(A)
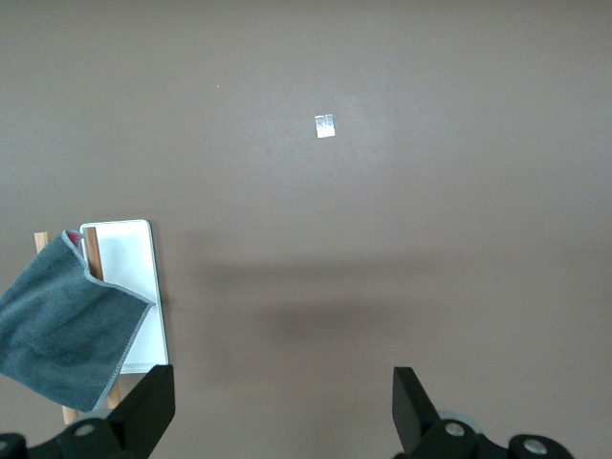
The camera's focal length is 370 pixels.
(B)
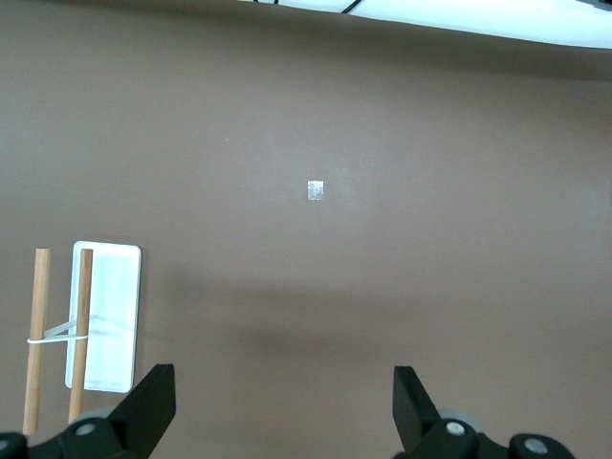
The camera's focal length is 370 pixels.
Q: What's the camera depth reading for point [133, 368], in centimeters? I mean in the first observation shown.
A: Roughly 58.5 cm
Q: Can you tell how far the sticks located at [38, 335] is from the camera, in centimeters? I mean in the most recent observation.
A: Roughly 46.7 cm
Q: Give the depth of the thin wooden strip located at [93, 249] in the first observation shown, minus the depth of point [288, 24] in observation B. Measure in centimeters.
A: -12.4 cm
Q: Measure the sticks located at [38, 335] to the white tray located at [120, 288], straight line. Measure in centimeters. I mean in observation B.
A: Roughly 14.2 cm
